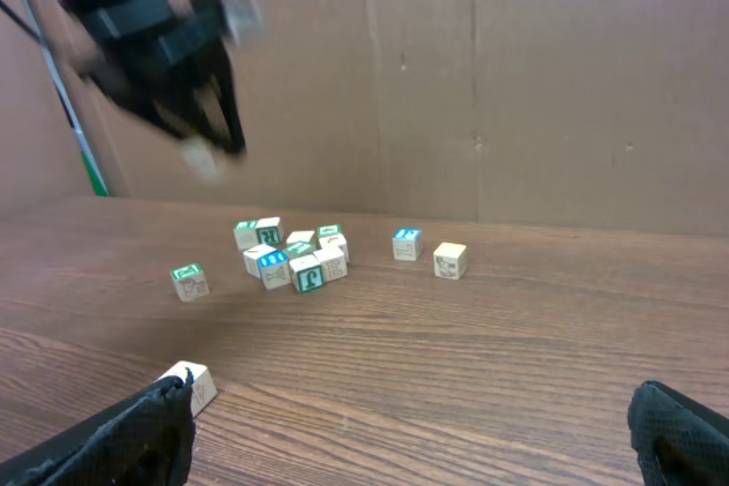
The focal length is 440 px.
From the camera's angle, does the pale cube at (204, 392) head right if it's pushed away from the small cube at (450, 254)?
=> no
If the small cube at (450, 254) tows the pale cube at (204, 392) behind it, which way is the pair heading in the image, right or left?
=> right
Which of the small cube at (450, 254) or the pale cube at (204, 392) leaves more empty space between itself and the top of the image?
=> the pale cube
